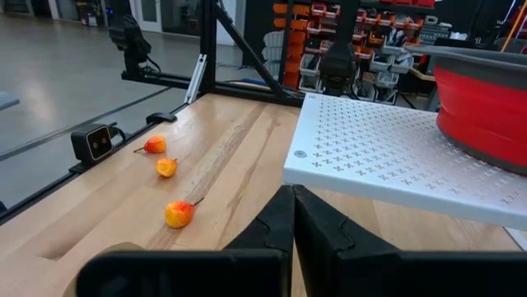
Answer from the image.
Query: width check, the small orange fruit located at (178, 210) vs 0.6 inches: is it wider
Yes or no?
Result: Yes
